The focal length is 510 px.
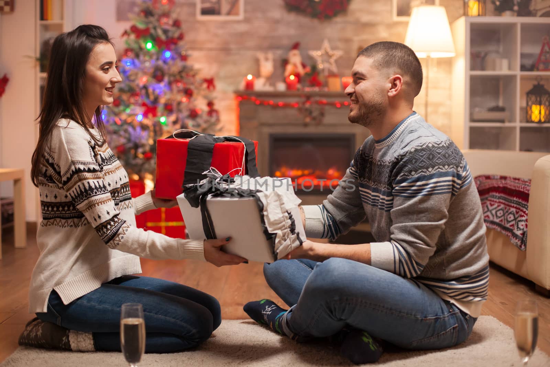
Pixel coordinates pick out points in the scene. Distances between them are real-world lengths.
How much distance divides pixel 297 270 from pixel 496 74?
358cm

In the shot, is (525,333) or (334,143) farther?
(334,143)

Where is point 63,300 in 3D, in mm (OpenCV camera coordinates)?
(-624, 345, 1513)

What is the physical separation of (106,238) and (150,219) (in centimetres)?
218

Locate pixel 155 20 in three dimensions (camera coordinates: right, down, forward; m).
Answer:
(-1.01, -1.38, 4.33)

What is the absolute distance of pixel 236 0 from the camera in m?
4.84

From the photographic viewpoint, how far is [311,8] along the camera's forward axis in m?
4.84

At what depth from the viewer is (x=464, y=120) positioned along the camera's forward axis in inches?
178

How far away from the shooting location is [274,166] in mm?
4973

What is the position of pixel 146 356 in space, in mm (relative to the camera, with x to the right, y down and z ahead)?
(-399, 538, 1595)

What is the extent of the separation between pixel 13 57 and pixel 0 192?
1.16 meters

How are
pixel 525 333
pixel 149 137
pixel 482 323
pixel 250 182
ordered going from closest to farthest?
pixel 525 333 → pixel 250 182 → pixel 482 323 → pixel 149 137

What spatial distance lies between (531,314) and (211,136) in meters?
1.11

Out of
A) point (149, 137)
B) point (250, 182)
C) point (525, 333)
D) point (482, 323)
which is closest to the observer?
point (525, 333)

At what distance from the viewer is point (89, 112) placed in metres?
1.69

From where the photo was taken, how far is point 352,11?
16.0 feet

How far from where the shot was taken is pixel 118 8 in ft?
15.7

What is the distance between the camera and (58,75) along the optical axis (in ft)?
5.19

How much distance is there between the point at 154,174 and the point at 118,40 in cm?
138

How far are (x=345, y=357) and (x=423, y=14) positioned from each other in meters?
3.52

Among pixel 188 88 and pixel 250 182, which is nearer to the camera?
pixel 250 182

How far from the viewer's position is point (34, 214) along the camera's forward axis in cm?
448

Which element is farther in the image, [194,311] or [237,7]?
[237,7]
